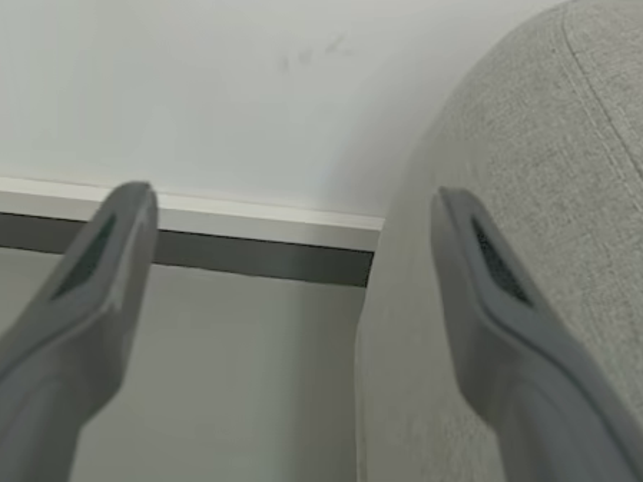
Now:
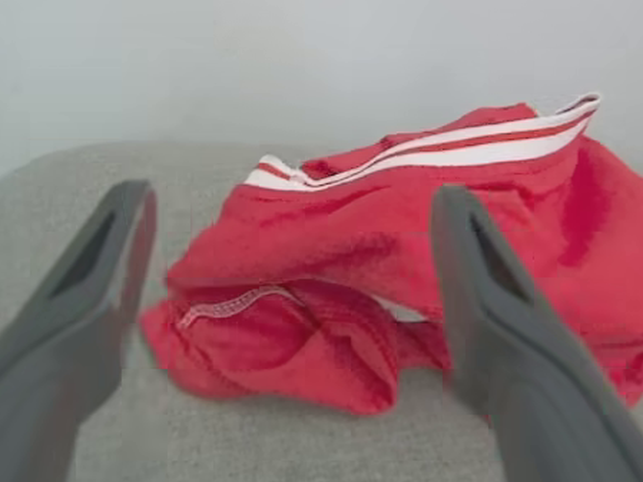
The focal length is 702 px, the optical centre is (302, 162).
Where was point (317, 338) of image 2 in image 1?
out of view
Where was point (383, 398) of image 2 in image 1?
out of view
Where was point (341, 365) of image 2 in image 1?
out of view
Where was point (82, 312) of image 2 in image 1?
on the gripper
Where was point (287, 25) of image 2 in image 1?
out of view
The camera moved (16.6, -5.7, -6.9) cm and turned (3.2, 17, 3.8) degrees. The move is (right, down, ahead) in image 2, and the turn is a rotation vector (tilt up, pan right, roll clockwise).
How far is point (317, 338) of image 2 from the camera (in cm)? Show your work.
In image 1: out of view, so can't triangulate
Estimated depth ≈ 24.6 cm
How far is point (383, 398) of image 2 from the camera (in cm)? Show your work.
In image 1: out of view, so can't triangulate
Estimated depth ≈ 24.1 cm
